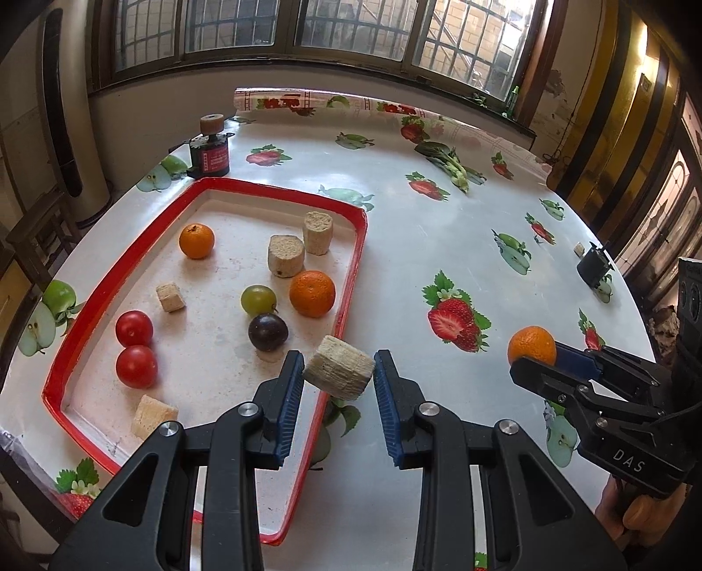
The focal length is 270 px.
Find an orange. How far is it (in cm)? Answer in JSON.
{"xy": [313, 292], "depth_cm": 19.9}
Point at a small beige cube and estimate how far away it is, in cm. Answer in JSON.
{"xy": [169, 294], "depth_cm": 18.3}
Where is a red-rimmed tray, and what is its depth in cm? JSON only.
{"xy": [210, 367], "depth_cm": 17.5}
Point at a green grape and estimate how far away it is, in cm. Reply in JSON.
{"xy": [259, 300], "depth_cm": 19.5}
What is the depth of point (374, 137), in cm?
52.8
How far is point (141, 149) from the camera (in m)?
1.250
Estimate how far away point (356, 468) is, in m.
0.150
